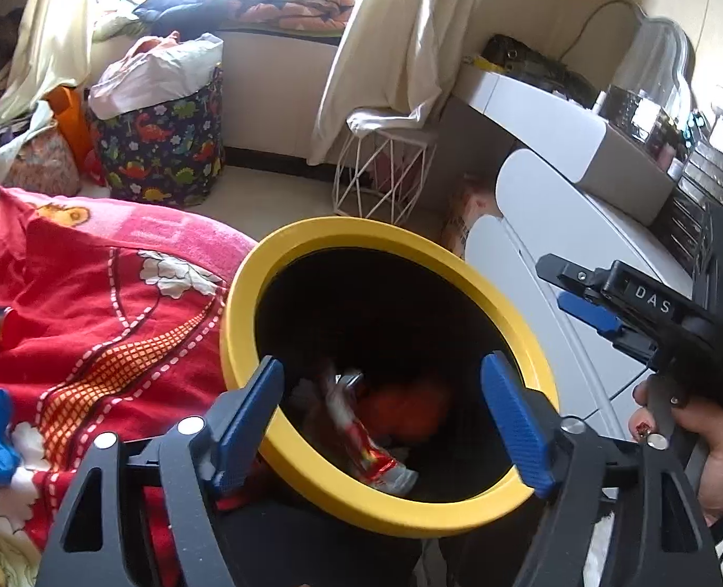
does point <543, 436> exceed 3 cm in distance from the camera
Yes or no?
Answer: Yes.
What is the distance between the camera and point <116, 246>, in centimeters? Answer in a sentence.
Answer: Looking through the camera, point <116, 246> is about 22.4 cm away.
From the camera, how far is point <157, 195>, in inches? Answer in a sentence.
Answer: Point <157, 195> appears at a camera distance of 39.3 in.
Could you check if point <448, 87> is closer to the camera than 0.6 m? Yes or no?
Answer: No.
